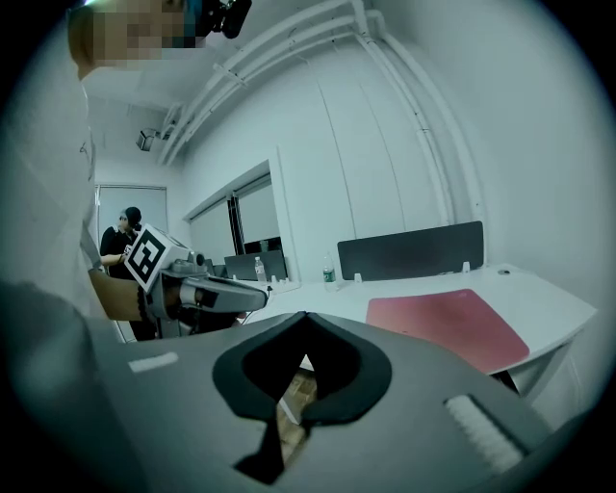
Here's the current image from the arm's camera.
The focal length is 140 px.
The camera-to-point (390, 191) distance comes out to 0.771 m.
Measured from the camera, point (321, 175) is 0.943 m away.
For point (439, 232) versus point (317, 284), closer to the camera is point (439, 232).
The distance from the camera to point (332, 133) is 0.864 m.
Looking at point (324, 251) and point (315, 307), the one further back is point (324, 251).
